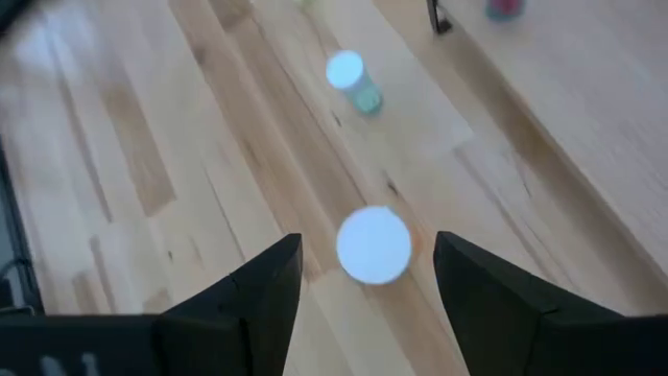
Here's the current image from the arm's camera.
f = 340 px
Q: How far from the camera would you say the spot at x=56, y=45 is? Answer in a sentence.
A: Along the camera's viewing axis, the spot at x=56, y=45 is 45.4 centimetres out.
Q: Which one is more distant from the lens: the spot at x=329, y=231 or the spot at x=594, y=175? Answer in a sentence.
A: Between the spot at x=329, y=231 and the spot at x=594, y=175, the object deeper in the scene is the spot at x=329, y=231.
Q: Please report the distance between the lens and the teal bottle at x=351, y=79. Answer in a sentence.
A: The distance between the lens and the teal bottle at x=351, y=79 is 22.2 centimetres.
